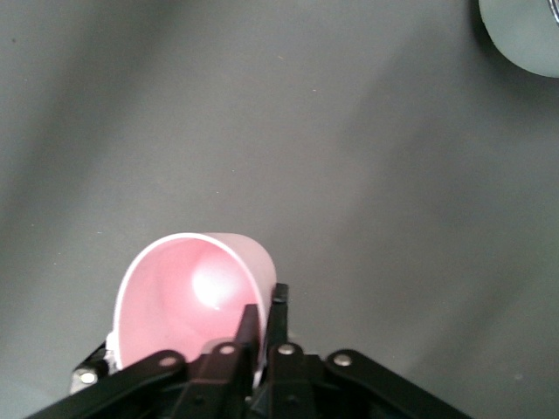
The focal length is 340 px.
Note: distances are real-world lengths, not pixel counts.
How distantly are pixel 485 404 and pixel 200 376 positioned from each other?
755 mm

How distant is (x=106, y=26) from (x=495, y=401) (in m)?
0.906

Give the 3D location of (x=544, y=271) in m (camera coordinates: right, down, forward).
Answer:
(0.431, 0.100, 0.549)

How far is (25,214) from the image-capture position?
20.97 inches

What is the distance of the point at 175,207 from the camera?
523mm

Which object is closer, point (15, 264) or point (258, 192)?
point (258, 192)

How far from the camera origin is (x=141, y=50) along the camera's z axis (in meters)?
0.452

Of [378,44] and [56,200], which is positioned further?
[56,200]

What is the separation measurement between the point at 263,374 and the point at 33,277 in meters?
0.601

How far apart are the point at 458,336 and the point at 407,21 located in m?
0.516

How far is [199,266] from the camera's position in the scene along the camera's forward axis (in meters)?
0.217

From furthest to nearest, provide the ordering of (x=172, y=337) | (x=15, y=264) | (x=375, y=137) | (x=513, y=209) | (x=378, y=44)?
(x=15, y=264) > (x=513, y=209) > (x=375, y=137) > (x=378, y=44) > (x=172, y=337)

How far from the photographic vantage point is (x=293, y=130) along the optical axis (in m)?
0.482

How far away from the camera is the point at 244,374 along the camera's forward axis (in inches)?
4.91

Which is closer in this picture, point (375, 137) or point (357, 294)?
point (375, 137)

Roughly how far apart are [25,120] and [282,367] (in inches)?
22.00

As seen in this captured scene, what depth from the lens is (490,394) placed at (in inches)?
25.02

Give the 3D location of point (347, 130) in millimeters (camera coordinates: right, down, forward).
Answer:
(93, -114, 480)

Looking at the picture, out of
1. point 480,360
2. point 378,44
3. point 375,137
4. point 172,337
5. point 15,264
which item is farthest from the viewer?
point 480,360

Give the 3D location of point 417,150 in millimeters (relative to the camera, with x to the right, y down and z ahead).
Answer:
(197, -87, 488)

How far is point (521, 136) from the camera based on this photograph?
1.570ft

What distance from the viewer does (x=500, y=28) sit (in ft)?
1.287

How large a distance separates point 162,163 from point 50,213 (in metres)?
0.205
